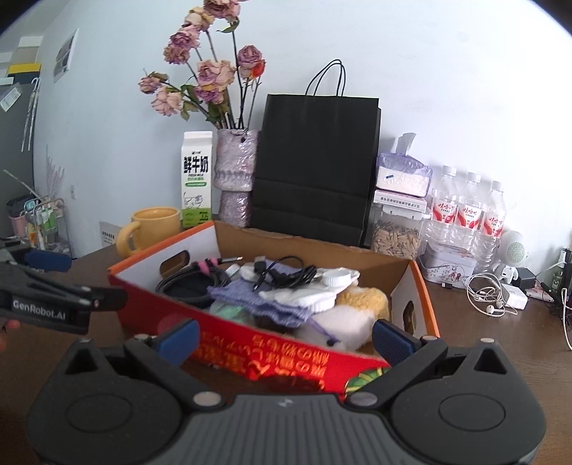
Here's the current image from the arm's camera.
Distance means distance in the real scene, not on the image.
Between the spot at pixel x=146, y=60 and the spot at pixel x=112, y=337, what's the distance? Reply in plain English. Around 1030 mm.
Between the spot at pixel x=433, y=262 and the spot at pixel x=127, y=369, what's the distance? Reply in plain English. Around 504 mm.
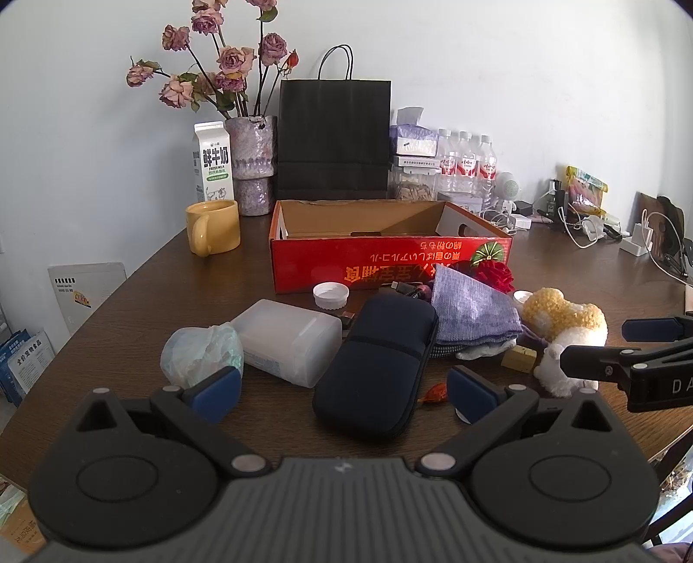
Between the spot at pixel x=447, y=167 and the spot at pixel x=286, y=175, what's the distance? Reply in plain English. Around 409 mm.
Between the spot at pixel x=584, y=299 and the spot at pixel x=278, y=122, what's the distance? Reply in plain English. Around 698 mm.
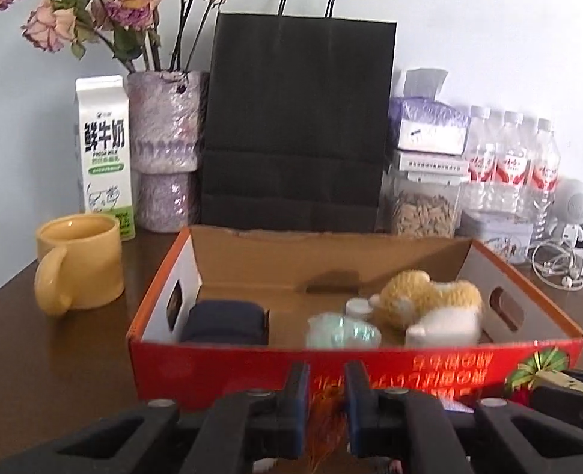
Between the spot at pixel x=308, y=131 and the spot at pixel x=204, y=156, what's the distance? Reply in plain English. Around 152 mm.
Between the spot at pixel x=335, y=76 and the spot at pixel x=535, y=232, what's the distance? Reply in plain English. Around 425 mm.
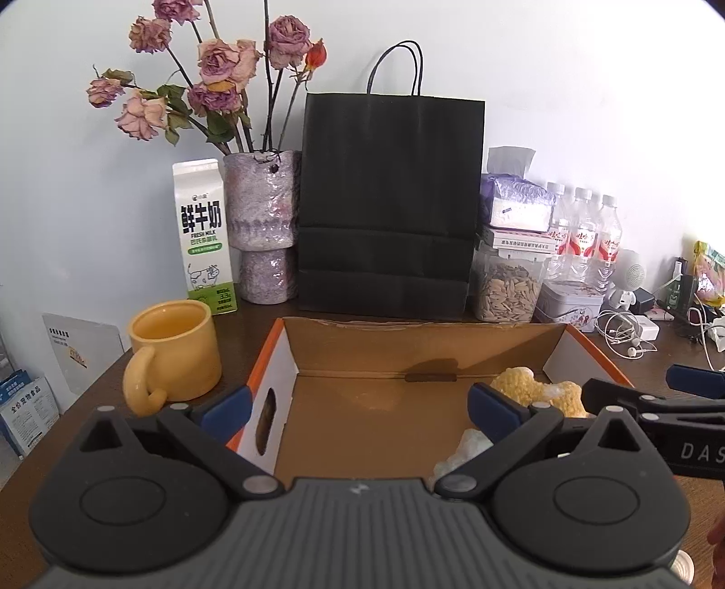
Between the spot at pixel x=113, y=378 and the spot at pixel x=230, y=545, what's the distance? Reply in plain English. Around 401 mm.
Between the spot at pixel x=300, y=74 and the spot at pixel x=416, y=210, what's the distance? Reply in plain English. Around 240 mm.
